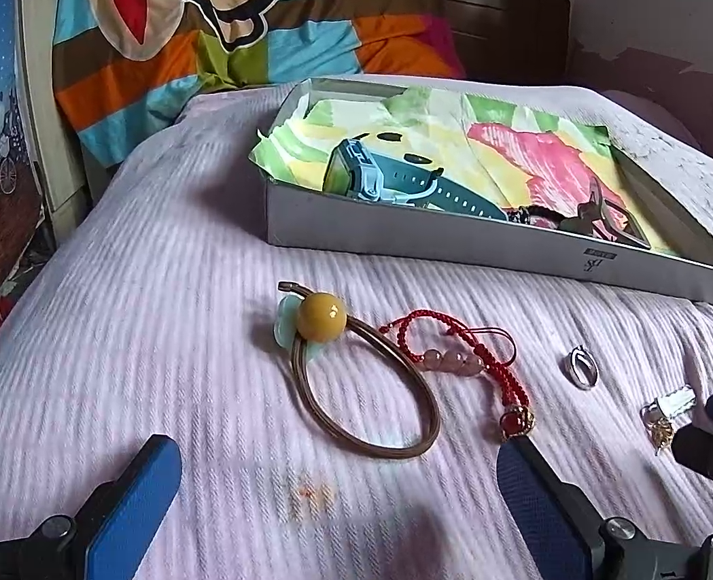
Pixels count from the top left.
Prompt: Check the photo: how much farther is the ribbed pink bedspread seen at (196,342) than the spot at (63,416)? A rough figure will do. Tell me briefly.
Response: by 36 mm

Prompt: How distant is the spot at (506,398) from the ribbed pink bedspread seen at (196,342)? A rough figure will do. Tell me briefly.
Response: It's about 114 mm.

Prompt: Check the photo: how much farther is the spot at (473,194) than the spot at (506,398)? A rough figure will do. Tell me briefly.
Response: Approximately 92 mm.

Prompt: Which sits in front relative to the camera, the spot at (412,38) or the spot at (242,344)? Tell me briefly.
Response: The spot at (242,344).

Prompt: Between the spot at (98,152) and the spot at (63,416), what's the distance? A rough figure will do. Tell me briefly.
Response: Just about 1271 mm.

